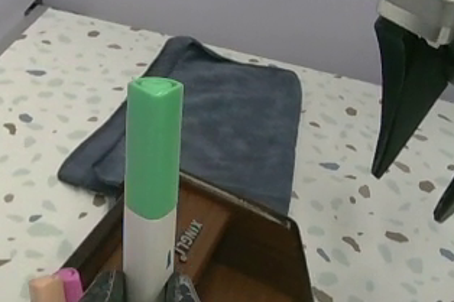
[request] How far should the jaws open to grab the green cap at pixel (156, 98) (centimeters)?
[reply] It measures about 1.2 cm.
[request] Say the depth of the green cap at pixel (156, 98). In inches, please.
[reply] That's 4.6 in.
